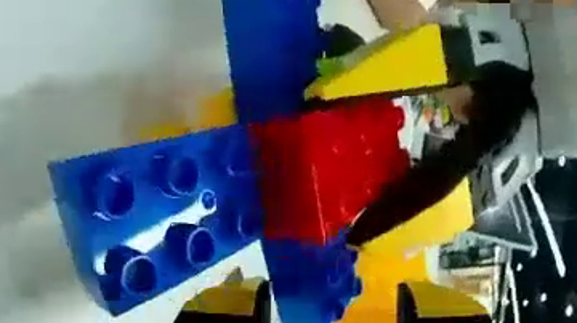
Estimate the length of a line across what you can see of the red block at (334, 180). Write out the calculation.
True size ≈ 3.2 cm
Opposite edges: (325, 110), (341, 229)
Size in the image = sqrt((341 - 325)^2 + (229 - 110)^2) = 120 px
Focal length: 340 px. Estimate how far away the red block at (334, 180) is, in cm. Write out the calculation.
Distance = focal length * true size / size in the image = 340 * 3.2 / 120 = 9.1 cm
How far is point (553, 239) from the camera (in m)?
3.775
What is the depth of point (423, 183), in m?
0.117
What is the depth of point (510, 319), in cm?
403.9
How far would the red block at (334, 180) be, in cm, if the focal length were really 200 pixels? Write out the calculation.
Distance = focal length * true size / size in the image = 200 * 3.2 / 120 = 5.3 cm
